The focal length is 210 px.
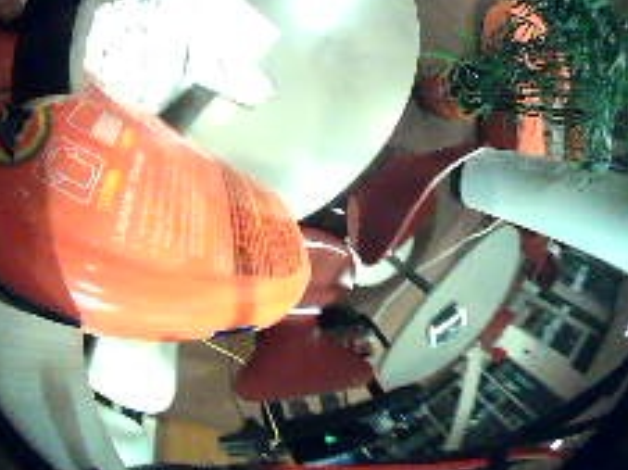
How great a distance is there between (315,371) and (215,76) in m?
0.822

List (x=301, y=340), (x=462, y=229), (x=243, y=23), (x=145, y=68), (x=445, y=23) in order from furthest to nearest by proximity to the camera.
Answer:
1. (x=462, y=229)
2. (x=445, y=23)
3. (x=301, y=340)
4. (x=243, y=23)
5. (x=145, y=68)

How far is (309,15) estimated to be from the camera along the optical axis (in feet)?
0.766

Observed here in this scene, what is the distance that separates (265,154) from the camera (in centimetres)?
32.1

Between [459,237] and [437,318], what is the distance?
69.06 inches

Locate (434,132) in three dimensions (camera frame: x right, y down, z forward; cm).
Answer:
(97.5, -76.3, 137.7)

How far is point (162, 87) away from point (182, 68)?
0.033 meters

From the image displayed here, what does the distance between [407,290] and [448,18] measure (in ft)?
8.803

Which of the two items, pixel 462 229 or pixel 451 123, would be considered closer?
pixel 451 123

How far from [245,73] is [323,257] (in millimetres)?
744

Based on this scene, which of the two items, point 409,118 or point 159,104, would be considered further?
point 409,118

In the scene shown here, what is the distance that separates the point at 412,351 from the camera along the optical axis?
2.638 feet

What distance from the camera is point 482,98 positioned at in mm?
785

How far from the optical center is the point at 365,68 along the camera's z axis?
303mm

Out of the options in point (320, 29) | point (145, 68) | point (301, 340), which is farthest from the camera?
point (301, 340)

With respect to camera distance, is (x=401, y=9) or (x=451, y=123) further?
(x=451, y=123)

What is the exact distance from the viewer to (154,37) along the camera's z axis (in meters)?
0.126

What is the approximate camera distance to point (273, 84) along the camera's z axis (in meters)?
0.274

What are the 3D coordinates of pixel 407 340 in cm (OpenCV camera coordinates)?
(34.7, 41.8, 74.6)

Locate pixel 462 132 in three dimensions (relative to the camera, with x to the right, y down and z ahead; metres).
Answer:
(1.356, -0.839, 1.472)

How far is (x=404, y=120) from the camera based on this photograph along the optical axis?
1261mm

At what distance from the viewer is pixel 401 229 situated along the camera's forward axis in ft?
1.547

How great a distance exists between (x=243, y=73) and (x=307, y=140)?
5.95 inches
